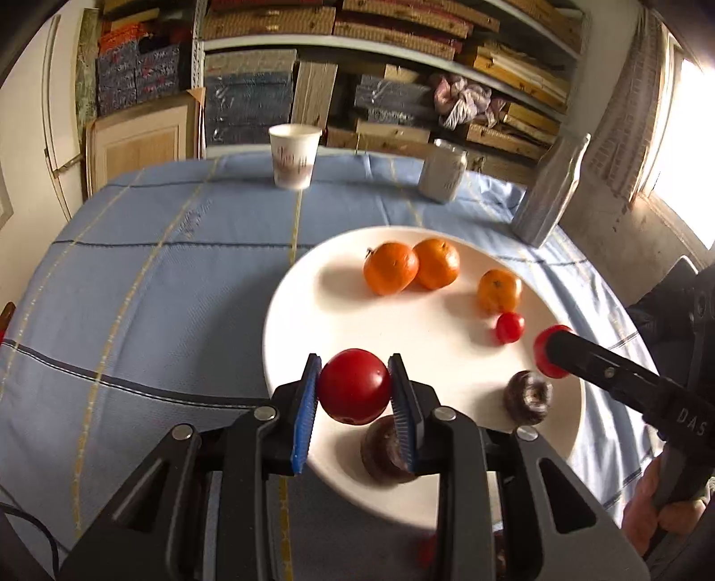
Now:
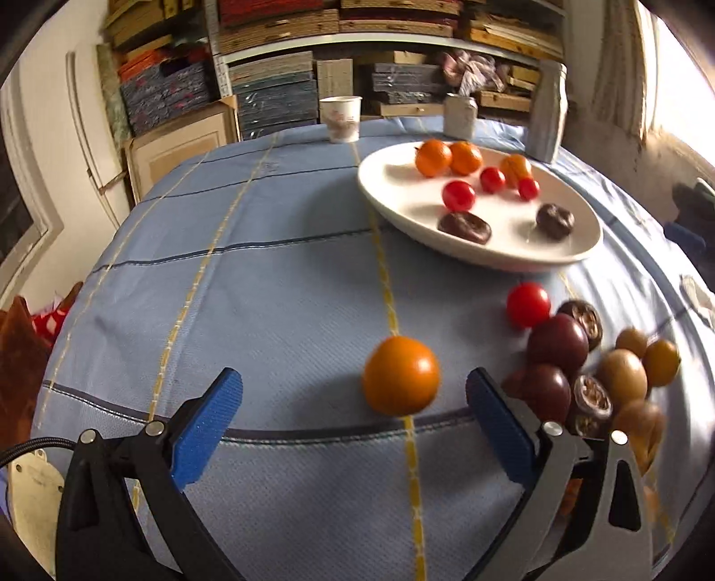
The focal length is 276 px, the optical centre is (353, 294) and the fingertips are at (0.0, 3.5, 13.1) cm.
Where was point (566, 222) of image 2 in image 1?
[544, 407]
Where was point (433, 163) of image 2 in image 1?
[386, 279]
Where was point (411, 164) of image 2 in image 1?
[359, 269]
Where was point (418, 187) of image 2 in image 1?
[358, 314]
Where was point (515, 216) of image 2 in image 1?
[480, 378]
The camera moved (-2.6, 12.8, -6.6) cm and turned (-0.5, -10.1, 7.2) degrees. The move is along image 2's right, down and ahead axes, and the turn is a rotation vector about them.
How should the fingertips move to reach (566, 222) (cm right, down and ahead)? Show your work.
In image 1: (544, 407)
Lens distortion: too large to triangulate
Depth ≈ 19.2 cm
Right of the camera ≈ 19.7 cm
Down from the camera ≈ -6.7 cm
Offset = (right, down, depth) − fingertips = (19.7, -6.7, 19.2) − (0.0, 3.5, 13.1) = (19.7, -10.2, 6.1) cm
Would closing now pinch that exact spot? no
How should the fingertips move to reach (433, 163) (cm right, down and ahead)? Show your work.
In image 1: (386, 279)
Lens distortion: too large to triangulate
Depth ≈ 27.0 cm
Right of the camera ≈ 8.8 cm
Down from the camera ≈ -14.5 cm
Offset = (right, down, depth) − fingertips = (8.8, -14.5, 27.0) − (0.0, 3.5, 13.1) = (8.8, -18.0, 13.9) cm
Would closing now pinch that exact spot? no
